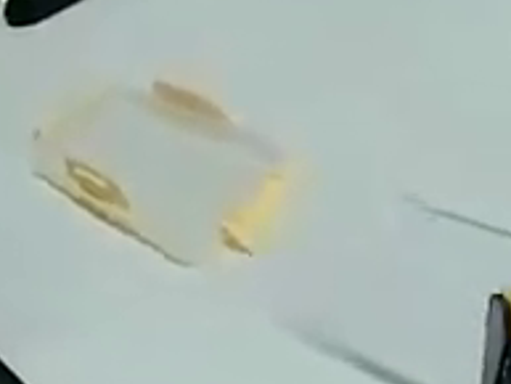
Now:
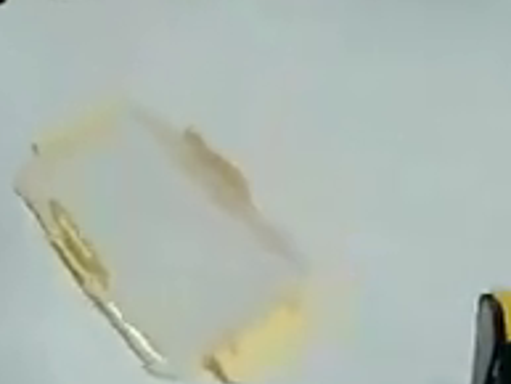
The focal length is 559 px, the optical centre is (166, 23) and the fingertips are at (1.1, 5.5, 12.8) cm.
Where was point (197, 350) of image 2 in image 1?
[214, 235]
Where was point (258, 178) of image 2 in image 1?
[229, 103]
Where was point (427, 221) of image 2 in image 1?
[377, 98]
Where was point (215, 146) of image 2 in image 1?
[183, 87]
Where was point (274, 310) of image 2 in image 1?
[264, 185]
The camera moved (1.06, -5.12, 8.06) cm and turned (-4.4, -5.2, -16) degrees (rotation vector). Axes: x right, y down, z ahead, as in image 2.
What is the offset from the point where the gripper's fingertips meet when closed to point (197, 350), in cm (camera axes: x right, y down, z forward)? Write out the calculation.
Match in image 1: (214, 235)
Lens distortion: too large to triangulate
Depth ≈ 24.2 cm
Right of the camera ≈ 1.5 cm
Down from the camera ≈ 16.2 cm
Offset = (right, down, depth) − fingertips = (1.5, 16.2, 24.2) − (1.1, 5.5, 12.8) = (0.4, 10.7, 11.4) cm
If I closed now, would that point be between the fingertips? no
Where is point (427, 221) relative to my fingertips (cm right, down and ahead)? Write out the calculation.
Match in image 1: (377, 98)
Lens distortion: too large to triangulate
Depth ≈ 29.9 cm
Right of the camera ≈ 15.9 cm
Down from the camera ≈ 12.0 cm
Offset = (right, down, depth) − fingertips = (15.9, 12.0, 29.9) − (1.1, 5.5, 12.8) = (14.8, 6.5, 17.1) cm
If I closed now, would that point be between the fingertips? no
